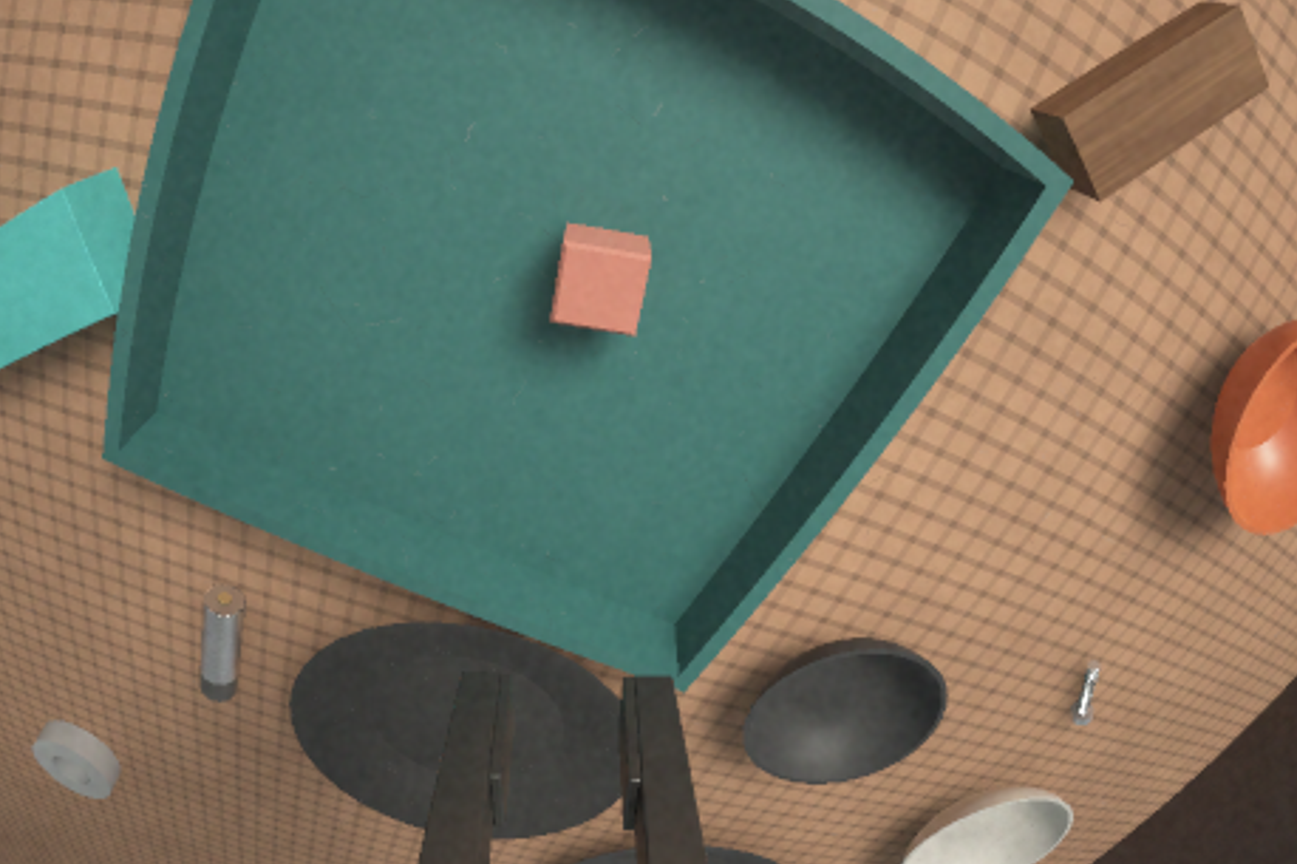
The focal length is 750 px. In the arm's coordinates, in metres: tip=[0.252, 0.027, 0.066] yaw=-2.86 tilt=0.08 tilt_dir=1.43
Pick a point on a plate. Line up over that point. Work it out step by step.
Plate: pixel (403, 709)
Going straight down, the gripper lands at: (587, 400)
Offset right in the picture ~ -0.090 m
Offset up in the picture ~ -0.180 m
Picture right, in the arm's axes = (cos(yaw), sin(yaw)) = (cos(-2.86), sin(-2.86)) = (-0.961, -0.278)
Picture up, in the arm's axes = (-sin(yaw), cos(yaw)) = (0.278, -0.961)
Move = offset right * picture right + offset up * picture up = -0.090 * (-0.961, -0.278) + (-0.180) * (0.278, -0.961) = (0.036, 0.198) m
Target = tip + move = (0.252, 0.027) + (0.036, 0.198) = (0.288, 0.225) m
Distance to move = sqrt(0.036**2 + 0.198**2) = 0.201 m
Lined up already (within 0.02 m)? 0.201 >= 0.02, so no
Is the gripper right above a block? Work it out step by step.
Block: pixel (601, 279)
Going straight down, the gripper lands at: (587, 400)
Offset right in the picture ~ 0.003 m
Offset up in the picture ~ 0.054 m
Picture right, in the arm's axes = (cos(yaw), sin(yaw)) = (cos(-2.86), sin(-2.86)) = (-0.961, -0.278)
Picture up, in the arm's axes = (-sin(yaw), cos(yaw)) = (0.278, -0.961)
Move = offset right * picture right + offset up * picture up = 0.003 * (-0.961, -0.278) + 0.054 * (0.278, -0.961) = (0.012, -0.053) m
Target = tip + move = (0.252, 0.027) + (0.012, -0.053) = (0.264, -0.026) m
Distance to move = sqrt(0.012**2 + (-0.053)**2) = 0.054 m
Lined up (within 0.02 m)? 0.054 >= 0.02, so no
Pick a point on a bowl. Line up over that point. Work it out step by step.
Bowl: pixel (845, 712)
Going straight down, the gripper lands at: (587, 400)
Offset right in the picture ~ 0.140 m
Offset up in the picture ~ -0.167 m
Picture right, in the arm's axes = (cos(yaw), sin(yaw)) = (cos(-2.86), sin(-2.86)) = (-0.961, -0.278)
Picture up, in the arm's axes = (-sin(yaw), cos(yaw)) = (0.278, -0.961)
Move = offset right * picture right + offset up * picture up = 0.140 * (-0.961, -0.278) + (-0.167) * (0.278, -0.961) = (-0.181, 0.122) m
Target = tip + move = (0.252, 0.027) + (-0.181, 0.122) = (0.071, 0.149) m
Distance to move = sqrt((-0.181)**2 + 0.122**2) = 0.218 m
Lined up already (within 0.02 m)? 0.218 >= 0.02, so no
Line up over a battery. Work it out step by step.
Battery: pixel (222, 641)
Going straight down, the gripper lands at: (587, 400)
Offset right in the picture ~ -0.171 m
Offset up in the picture ~ -0.123 m
Picture right, in the arm's axes = (cos(yaw), sin(yaw)) = (cos(-2.86), sin(-2.86)) = (-0.961, -0.278)
Picture up, in the arm's axes = (-sin(yaw), cos(yaw)) = (0.278, -0.961)
Move = offset right * picture right + offset up * picture up = -0.171 * (-0.961, -0.278) + (-0.123) * (0.278, -0.961) = (0.130, 0.166) m
Target = tip + move = (0.252, 0.027) + (0.130, 0.166) = (0.382, 0.193) m
Distance to move = sqrt(0.130**2 + 0.166**2) = 0.211 m
Lined up already (within 0.02 m)? 0.211 >= 0.02, so no
